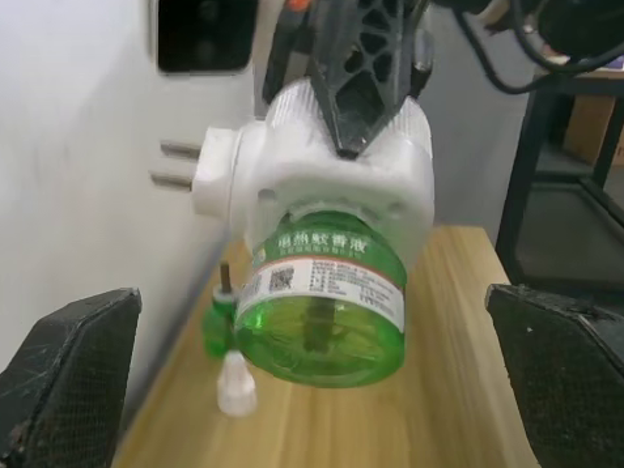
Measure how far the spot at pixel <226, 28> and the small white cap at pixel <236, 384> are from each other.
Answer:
0.201 meters
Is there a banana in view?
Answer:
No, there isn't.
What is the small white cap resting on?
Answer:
The small white cap is on the wooden surface.
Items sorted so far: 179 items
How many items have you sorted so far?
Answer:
179 items
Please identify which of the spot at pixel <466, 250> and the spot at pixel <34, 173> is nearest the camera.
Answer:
the spot at pixel <34, 173>
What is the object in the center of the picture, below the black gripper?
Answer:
It is a white plug-in mosquito repellent heater with a green liquid bottle attached.
